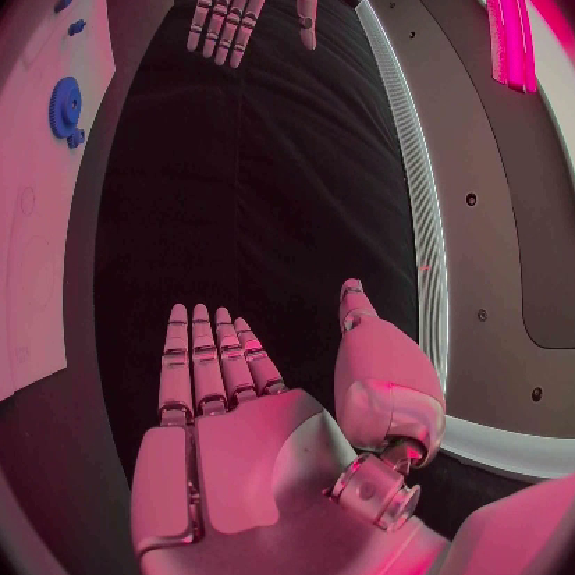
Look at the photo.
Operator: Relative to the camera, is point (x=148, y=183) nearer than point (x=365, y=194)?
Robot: Yes
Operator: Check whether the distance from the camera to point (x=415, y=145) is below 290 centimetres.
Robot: Yes
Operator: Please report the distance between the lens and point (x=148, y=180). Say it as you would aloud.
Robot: Forty-seven centimetres
